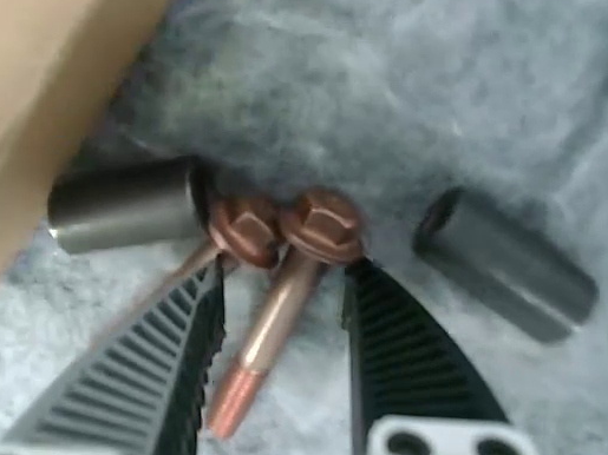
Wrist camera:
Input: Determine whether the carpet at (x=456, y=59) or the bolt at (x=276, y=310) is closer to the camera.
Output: the carpet
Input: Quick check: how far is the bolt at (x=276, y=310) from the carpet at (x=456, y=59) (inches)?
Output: 2.7 inches
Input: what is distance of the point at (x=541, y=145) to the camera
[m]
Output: 0.114 meters
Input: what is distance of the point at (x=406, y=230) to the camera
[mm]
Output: 127 millimeters
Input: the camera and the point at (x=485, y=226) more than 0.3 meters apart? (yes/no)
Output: no
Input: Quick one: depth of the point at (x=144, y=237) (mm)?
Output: 124 millimeters
